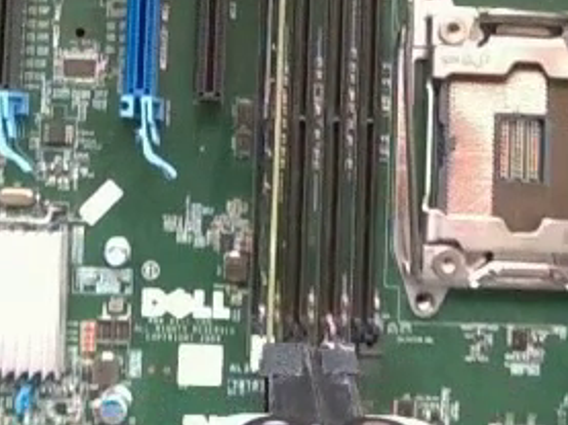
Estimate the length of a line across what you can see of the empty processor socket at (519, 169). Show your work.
Physical span ≈ 8.4 cm
Opposite edges: (517, 289), (522, 11)
Apparent span = √((522 - 517)² + (289 - 11)²) = 278 px
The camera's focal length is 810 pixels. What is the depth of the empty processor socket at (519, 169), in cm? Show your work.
Distance from the camera = focal length × physical span / apparent span = 810 × 8.4 / 278 = 24.5 cm
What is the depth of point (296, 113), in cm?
24.4
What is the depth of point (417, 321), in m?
0.245
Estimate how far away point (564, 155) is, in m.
0.247
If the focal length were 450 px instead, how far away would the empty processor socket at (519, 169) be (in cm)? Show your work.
Distance from the camera = focal length × physical span / apparent span = 450 × 8.4 / 278 = 13.6 cm
